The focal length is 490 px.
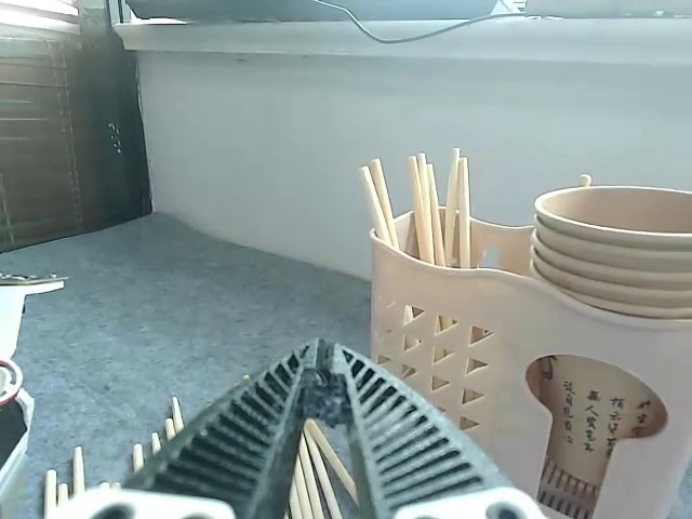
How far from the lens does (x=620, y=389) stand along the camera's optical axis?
7.14 inches

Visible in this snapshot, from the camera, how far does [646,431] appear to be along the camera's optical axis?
18.4cm

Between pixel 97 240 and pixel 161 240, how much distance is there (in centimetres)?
8.2

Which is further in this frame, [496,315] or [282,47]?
[282,47]

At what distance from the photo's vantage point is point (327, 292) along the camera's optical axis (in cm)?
53.4

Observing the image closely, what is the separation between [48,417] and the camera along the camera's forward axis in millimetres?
330

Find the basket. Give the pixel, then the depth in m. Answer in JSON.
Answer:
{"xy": [487, 335], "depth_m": 0.204}

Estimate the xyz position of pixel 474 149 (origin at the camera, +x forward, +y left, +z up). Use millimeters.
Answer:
(470, -111, 107)

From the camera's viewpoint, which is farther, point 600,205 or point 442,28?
point 442,28

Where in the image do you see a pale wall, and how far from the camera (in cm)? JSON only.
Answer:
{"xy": [270, 141], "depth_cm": 60.1}

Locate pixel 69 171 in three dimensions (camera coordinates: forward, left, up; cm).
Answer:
(68.0, 40.1, 12.4)

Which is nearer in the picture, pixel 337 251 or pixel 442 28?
pixel 442 28

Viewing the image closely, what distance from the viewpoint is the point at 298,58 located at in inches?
21.53

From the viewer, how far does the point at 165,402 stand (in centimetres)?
35.1

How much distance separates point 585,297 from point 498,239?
89mm

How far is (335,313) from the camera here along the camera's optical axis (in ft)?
1.61

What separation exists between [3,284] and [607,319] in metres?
0.25

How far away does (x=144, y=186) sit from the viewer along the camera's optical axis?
76.1 cm

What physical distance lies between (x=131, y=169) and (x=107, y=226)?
0.306ft
